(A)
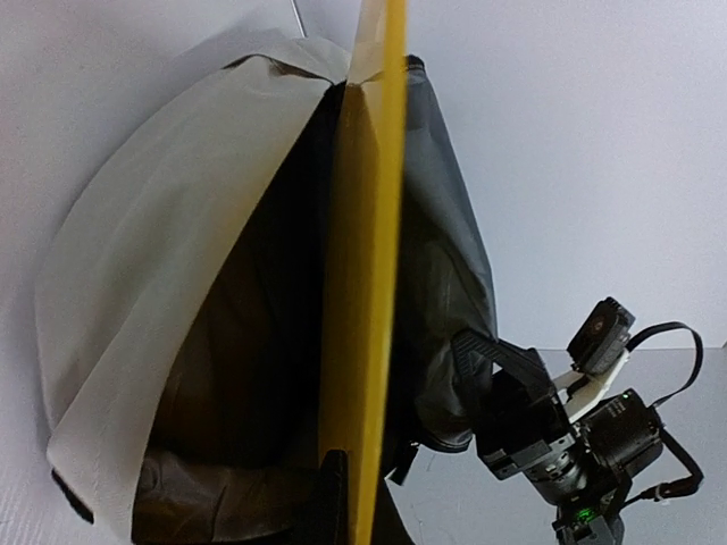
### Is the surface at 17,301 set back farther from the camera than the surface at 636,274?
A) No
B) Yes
A

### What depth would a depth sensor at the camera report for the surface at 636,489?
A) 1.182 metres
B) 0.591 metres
B

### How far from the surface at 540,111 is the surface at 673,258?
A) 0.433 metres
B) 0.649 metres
A

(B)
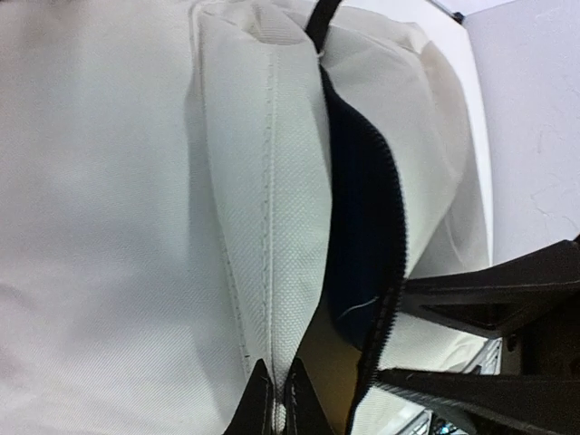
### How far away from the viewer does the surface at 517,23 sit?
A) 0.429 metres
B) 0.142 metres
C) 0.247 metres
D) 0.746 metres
A

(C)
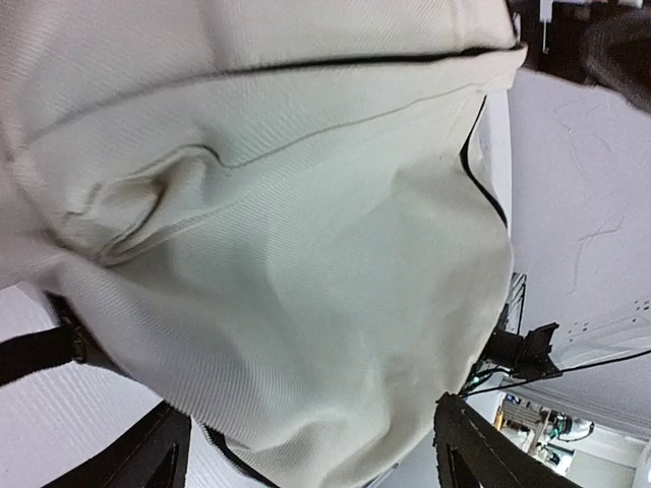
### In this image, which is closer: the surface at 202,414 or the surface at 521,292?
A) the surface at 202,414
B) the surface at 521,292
A

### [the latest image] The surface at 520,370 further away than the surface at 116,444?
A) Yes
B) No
A

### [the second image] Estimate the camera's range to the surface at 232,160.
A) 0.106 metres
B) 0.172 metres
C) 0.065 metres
A

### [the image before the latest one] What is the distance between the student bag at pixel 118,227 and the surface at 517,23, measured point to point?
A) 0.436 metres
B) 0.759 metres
B

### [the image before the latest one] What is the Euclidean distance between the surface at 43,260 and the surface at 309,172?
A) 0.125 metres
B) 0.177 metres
A

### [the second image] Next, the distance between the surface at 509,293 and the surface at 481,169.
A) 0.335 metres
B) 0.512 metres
B

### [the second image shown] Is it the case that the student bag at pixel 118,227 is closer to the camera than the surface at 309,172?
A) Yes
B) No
B

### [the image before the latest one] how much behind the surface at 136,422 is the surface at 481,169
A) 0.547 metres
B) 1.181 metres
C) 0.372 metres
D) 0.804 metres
C

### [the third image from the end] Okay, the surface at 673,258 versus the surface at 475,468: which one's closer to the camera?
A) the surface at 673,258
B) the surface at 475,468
A

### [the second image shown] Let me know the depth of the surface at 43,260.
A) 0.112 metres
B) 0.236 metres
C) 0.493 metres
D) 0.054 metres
A

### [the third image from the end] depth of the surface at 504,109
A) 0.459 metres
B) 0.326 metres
A

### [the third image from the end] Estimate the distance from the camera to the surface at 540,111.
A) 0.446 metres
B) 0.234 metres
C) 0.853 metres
A

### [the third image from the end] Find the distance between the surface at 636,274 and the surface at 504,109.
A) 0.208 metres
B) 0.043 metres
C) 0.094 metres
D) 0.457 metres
D

